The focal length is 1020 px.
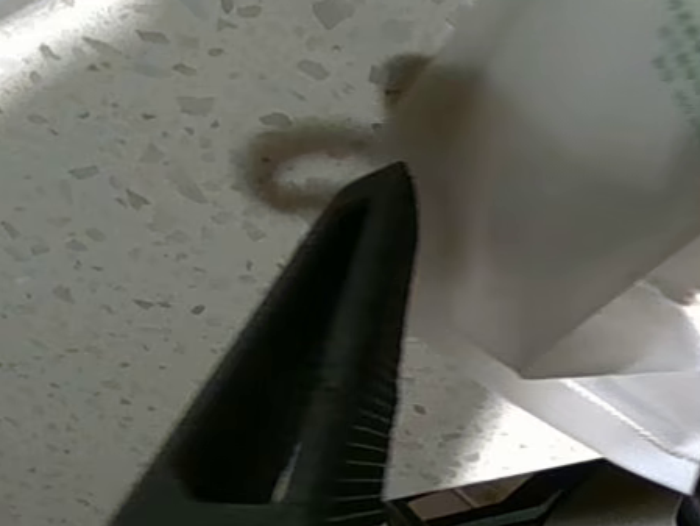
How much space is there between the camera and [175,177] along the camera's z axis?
0.516 feet

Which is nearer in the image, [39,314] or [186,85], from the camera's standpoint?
[186,85]

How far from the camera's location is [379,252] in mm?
117

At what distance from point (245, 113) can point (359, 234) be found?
0.03 meters

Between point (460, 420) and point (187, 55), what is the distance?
0.297 feet

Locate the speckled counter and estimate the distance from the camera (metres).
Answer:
(14, 272), 0.184 metres

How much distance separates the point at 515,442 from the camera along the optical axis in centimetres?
19.7

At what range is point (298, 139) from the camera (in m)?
0.15

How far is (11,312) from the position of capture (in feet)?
0.64

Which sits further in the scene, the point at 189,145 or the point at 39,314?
the point at 39,314

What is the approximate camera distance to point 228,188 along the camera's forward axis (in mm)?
157

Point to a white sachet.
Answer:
(638,117)

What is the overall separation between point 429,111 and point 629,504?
200 millimetres

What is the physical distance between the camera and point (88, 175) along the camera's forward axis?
161mm

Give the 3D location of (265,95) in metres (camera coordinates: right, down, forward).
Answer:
(-0.011, -0.023, 0.141)

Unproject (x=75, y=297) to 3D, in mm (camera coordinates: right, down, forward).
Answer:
(-46, 6, 187)

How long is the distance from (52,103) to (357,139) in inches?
1.70

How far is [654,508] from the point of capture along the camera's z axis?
0.952 feet
